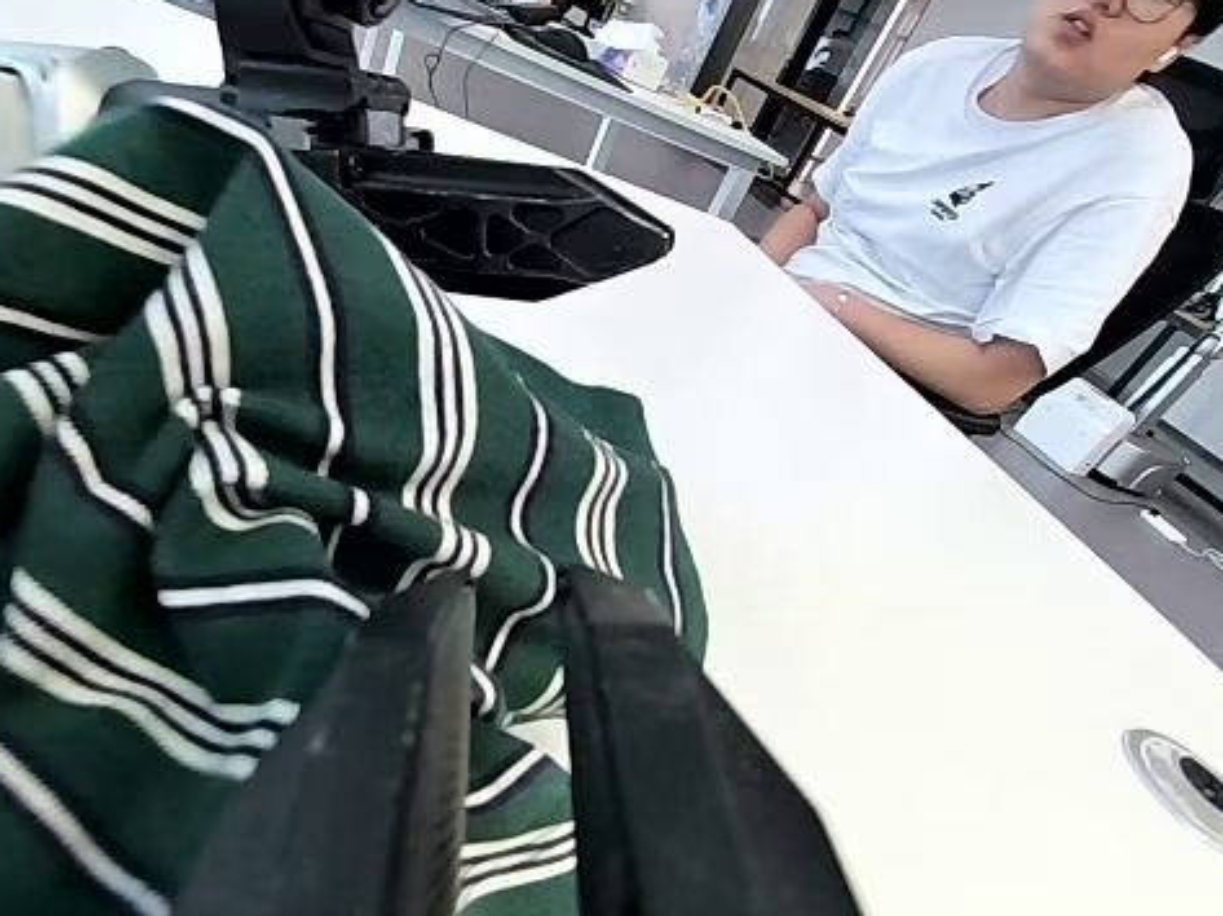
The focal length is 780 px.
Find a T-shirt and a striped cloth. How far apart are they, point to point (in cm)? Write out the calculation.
T-shirt: at (983, 226), depth ≈ 92.6 cm
Striped cloth: at (89, 459), depth ≈ 9.4 cm
Difference in the image plane ≈ 65.6 cm
Depth difference = 92.6 − 9.4 = 83.2 cm
Distance = √(difference in the image plane² + depth difference²) = √(65.6² + 83.2²) = 106.0 cm
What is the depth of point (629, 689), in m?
0.070
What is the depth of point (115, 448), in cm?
9.5
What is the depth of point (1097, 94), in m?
0.903
